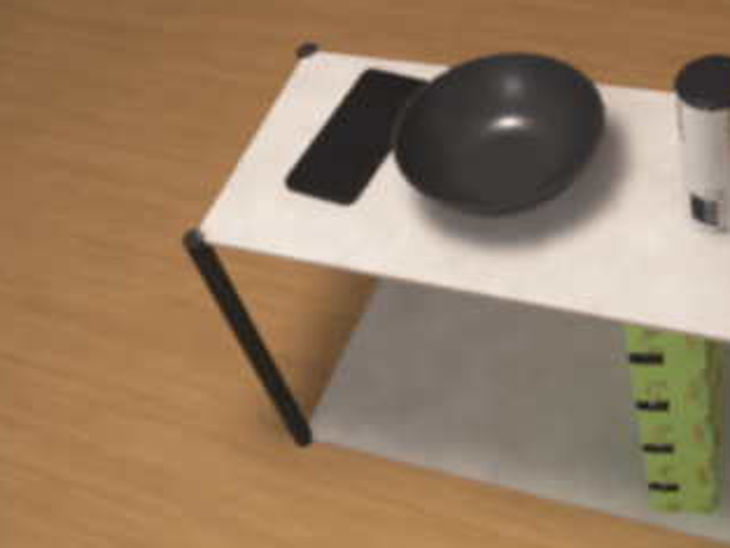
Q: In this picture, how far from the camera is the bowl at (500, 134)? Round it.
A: 104 cm or so.
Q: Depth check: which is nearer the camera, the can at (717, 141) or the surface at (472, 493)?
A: The can at (717, 141) is closer to the camera.
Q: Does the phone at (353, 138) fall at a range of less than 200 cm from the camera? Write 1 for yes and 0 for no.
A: 1
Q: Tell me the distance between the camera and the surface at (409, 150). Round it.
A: Approximately 101 cm.
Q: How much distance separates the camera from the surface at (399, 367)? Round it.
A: The surface at (399, 367) sits about 132 cm away.
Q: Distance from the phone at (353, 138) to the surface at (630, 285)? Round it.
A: I'd say 28 cm.
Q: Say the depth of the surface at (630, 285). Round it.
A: I'd estimate 92 cm.
